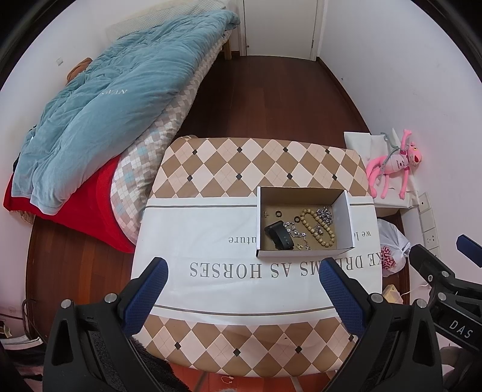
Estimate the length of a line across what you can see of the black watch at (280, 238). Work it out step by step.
Real size ≈ 5.5 cm
Opposite edges: (272, 223), (286, 250)
Size in the image = sqrt((286 - 272)^2 + (250 - 223)^2) = 30 px
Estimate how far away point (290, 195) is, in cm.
36.3
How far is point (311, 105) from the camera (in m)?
1.232
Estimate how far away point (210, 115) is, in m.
1.197
